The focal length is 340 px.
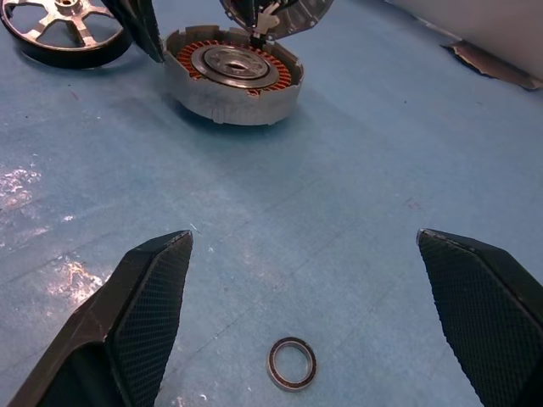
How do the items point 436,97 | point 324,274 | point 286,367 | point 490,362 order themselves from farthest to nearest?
1. point 436,97
2. point 324,274
3. point 286,367
4. point 490,362

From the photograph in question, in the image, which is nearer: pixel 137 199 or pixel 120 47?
pixel 137 199

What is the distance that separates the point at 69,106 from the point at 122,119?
0.034 metres

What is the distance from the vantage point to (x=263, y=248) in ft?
0.575

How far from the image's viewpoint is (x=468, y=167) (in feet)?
0.886

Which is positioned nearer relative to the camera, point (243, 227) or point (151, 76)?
point (243, 227)

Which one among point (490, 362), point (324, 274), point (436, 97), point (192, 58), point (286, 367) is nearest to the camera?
point (490, 362)

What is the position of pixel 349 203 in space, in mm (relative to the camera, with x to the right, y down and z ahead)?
(51, 0, 212)

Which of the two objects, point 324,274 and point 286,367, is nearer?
point 286,367

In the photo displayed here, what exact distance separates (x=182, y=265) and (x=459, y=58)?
0.507m

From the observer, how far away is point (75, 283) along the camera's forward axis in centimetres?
14.2

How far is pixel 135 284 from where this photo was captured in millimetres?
68

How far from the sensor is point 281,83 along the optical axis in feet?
0.799

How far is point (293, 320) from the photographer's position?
0.152 m

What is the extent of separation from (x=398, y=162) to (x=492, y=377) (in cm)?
20.2

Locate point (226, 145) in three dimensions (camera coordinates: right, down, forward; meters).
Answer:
(-0.028, -0.038, 0.222)

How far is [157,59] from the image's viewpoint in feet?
0.665

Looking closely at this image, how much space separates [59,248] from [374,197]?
7.12 inches

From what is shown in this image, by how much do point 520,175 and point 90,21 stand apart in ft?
1.284

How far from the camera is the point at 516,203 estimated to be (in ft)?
0.820

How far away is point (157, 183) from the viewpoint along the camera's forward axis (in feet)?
0.614

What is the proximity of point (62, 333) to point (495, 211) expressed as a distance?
269 mm

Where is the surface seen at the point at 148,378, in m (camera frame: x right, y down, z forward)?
(-0.025, 0.037, 0.070)
